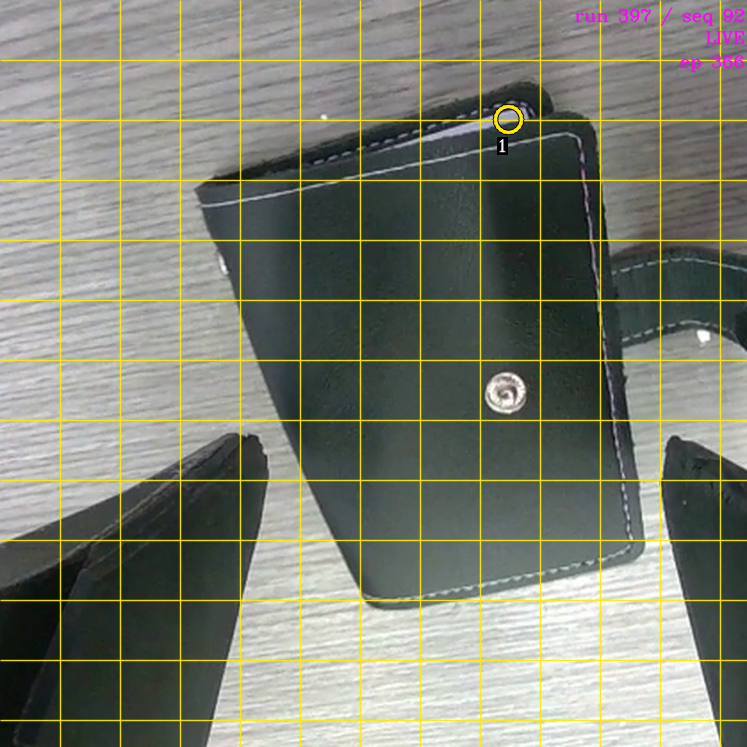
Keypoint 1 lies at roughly 0.14 m from the camera.
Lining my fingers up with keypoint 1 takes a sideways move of 0.01 m right.
